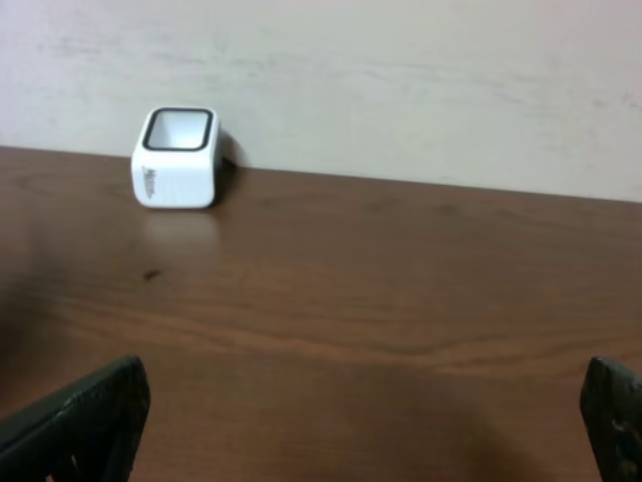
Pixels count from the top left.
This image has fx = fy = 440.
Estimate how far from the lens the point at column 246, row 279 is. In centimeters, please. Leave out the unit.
40.7

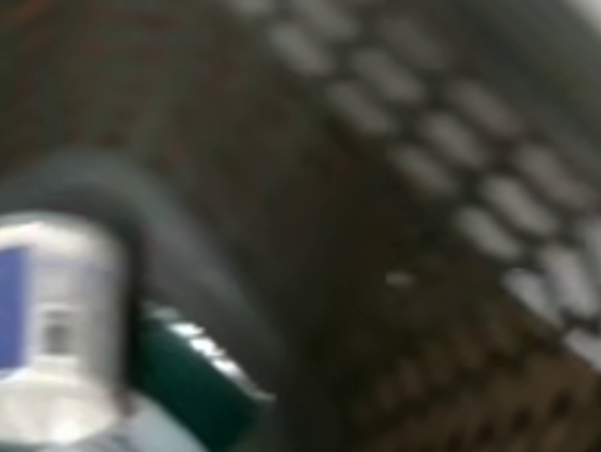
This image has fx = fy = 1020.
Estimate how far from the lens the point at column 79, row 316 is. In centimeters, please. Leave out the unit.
42.5

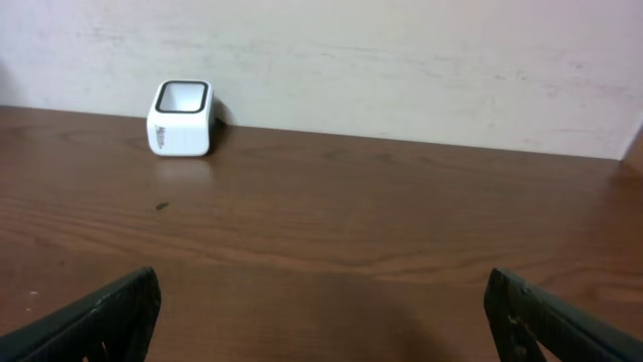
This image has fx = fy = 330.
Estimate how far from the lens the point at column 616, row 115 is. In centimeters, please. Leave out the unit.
56.1

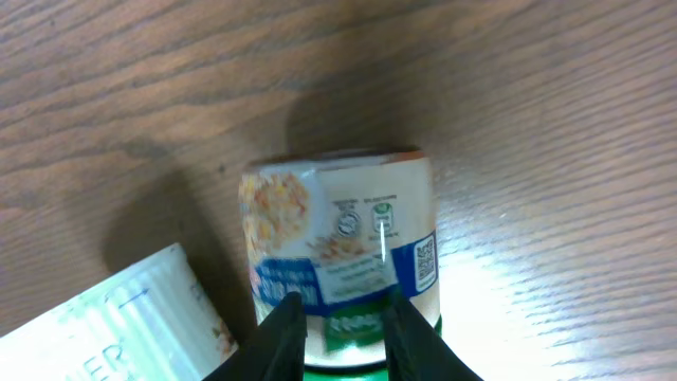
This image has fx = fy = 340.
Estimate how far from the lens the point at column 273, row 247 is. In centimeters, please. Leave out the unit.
9.7

